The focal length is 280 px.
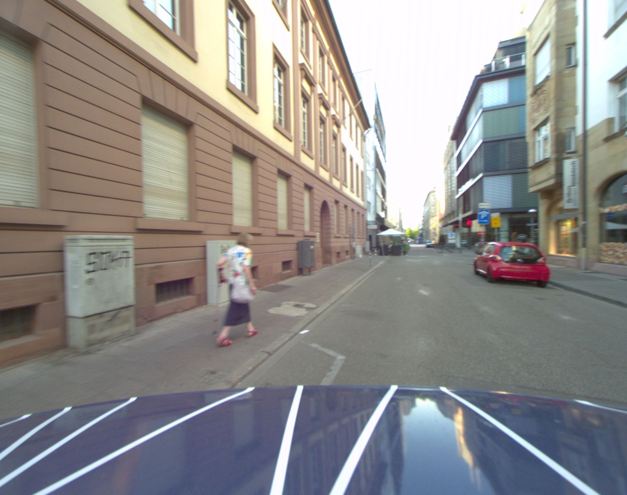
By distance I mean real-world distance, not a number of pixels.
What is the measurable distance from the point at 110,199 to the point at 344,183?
56.2 ft

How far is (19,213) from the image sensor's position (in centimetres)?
333

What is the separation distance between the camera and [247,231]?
7908 mm

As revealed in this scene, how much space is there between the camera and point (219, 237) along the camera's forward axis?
668cm

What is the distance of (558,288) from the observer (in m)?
9.56

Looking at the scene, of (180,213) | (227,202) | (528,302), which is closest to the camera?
(180,213)

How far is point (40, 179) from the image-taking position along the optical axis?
3358 mm

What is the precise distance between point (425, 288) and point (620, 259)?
752 centimetres

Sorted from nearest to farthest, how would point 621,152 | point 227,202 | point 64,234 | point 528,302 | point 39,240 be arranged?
point 39,240 → point 64,234 → point 227,202 → point 528,302 → point 621,152

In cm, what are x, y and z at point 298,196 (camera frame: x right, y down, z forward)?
(-68, -211, 1156)

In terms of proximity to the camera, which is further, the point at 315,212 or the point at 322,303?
the point at 315,212

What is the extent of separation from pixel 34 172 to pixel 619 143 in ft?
53.8

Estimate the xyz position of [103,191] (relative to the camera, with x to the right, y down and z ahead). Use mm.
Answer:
(-3222, -846, 4086)

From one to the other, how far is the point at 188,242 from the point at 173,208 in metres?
0.75

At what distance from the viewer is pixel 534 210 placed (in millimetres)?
22842

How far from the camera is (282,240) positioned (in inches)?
398

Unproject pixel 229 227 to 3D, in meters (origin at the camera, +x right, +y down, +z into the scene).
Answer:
(-2.18, -0.52, 7.00)

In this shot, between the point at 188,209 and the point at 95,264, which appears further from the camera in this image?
the point at 188,209

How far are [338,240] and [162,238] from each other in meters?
13.8

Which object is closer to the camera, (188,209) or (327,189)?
(188,209)

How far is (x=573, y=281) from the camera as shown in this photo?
10233 mm

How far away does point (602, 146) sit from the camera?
11.3 meters

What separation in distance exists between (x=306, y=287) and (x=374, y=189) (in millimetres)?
30255
